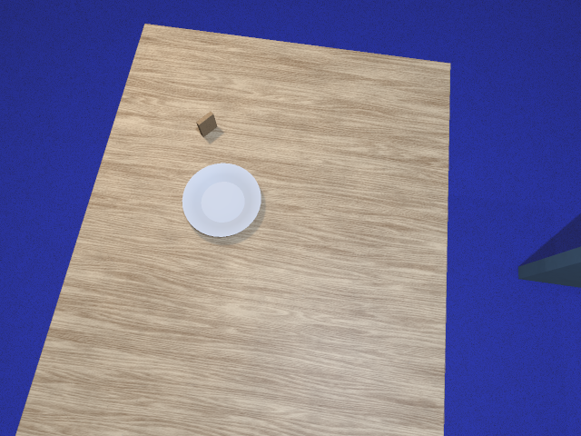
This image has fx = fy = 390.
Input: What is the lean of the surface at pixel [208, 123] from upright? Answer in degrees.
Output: 1
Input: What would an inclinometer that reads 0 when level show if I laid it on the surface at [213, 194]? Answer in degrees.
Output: 0
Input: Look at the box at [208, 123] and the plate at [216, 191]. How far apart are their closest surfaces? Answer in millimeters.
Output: 81
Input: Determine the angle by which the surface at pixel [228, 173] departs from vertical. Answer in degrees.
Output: 62
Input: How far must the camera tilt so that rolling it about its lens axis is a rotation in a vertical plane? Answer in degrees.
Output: 72
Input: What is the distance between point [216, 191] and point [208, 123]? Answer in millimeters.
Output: 149
